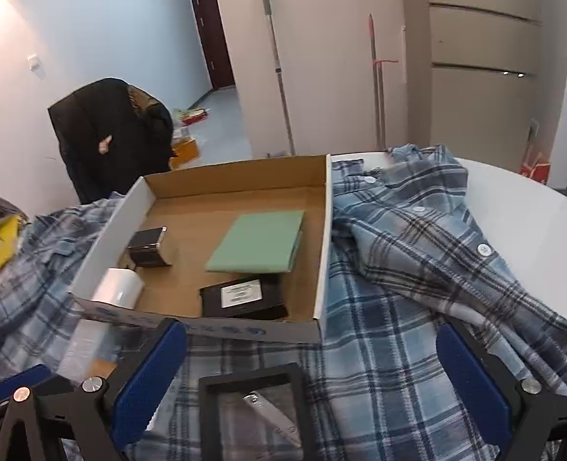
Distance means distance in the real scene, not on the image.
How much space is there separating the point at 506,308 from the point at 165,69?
11.895ft

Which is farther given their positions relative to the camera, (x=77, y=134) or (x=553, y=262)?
(x=77, y=134)

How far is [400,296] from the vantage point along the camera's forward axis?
0.213 m

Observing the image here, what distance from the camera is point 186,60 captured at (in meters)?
3.317

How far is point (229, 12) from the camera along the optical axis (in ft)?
4.104

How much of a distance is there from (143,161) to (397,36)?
144.5cm

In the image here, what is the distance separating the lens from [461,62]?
86.4cm

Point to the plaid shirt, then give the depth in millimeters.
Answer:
(408, 299), 209 millimeters

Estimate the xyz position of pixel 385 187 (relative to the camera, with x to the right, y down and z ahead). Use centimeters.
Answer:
(10.8, -4.6, 30.2)

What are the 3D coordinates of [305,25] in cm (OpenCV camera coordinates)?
(8.7, -105.0, 126.5)

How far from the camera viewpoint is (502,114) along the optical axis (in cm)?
95.0

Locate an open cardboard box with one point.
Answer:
(323,251)

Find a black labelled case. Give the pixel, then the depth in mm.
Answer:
[241,295], 224 mm

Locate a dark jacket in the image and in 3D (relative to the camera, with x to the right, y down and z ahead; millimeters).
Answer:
[112, 130], at (-845, -486, 1229)

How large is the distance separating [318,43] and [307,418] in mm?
1599

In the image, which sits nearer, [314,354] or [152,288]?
[314,354]

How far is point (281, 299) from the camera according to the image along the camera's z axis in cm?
21.5

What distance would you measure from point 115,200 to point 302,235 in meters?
0.307

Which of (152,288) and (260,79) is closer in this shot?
(152,288)

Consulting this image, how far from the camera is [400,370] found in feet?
0.565

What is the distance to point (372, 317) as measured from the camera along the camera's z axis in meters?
0.207
